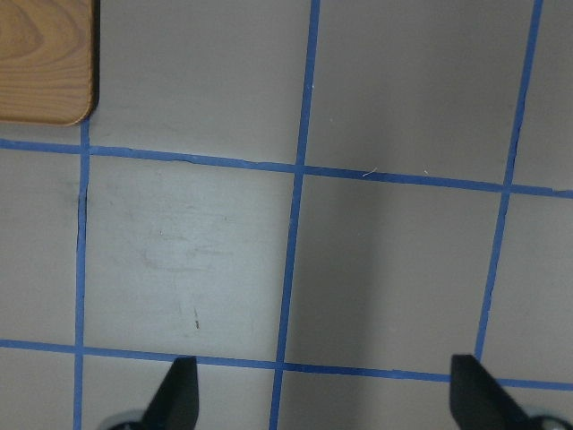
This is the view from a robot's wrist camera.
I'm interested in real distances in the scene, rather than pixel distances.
**Question:** Distance of the point at (x=381, y=381) relative to the point at (x=375, y=216)?
**Answer:** 20.5 cm

**Question:** distance the point at (x=154, y=202) and the point at (x=109, y=120)
**Answer:** 10.3 cm

**Question:** Measure the straight-line distance from the point at (x=557, y=365) to the point at (x=325, y=174).
**Answer:** 37.4 cm

**Question:** What's the distance from my viewpoint to the point at (x=18, y=55)?
**Answer:** 44.5 cm

**Question:** what depth is the point at (x=109, y=120) at
**Answer:** 45.9 cm

